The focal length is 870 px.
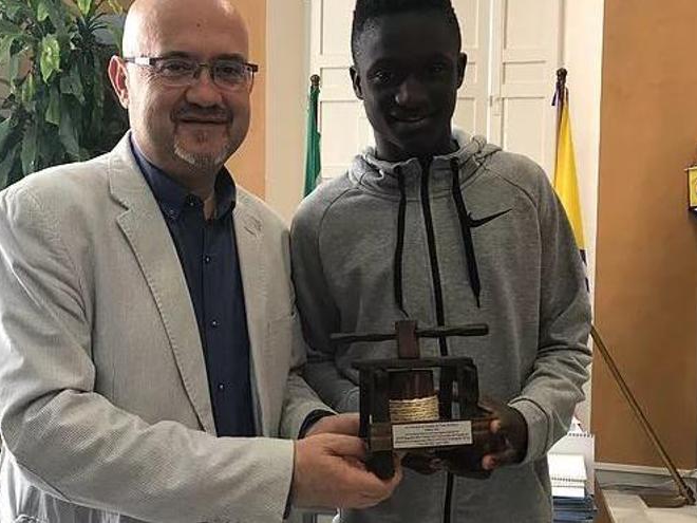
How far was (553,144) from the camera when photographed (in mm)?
4537

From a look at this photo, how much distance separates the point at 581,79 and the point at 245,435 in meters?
3.37

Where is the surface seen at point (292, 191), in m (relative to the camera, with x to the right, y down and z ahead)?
(-0.18, -0.23, 2.80)

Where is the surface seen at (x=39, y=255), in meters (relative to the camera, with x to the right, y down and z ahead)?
(-0.39, -0.01, 1.09)

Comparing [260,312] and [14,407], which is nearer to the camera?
[14,407]

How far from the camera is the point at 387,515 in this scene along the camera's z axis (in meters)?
1.30

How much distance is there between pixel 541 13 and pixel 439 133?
3.60 meters

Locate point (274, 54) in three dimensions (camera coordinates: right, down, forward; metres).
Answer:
(-0.22, -0.62, 2.59)

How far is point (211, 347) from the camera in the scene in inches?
47.6

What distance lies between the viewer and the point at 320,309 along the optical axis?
138cm

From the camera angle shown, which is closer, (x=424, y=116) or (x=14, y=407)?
(x=14, y=407)

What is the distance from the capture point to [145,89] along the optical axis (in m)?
1.21

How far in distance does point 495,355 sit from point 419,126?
0.36 meters

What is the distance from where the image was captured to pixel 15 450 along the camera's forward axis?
106 cm

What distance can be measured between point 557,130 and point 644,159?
567 mm

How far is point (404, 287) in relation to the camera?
130cm

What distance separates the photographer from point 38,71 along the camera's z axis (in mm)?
2773

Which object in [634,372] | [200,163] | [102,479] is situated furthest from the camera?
[634,372]

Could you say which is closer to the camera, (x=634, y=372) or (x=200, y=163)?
(x=200, y=163)

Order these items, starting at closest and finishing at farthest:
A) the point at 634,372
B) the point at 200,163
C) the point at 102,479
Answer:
1. the point at 102,479
2. the point at 200,163
3. the point at 634,372

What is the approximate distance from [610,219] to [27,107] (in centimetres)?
242

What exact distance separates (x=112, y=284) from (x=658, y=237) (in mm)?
3089

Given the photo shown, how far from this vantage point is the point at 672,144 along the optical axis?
372cm
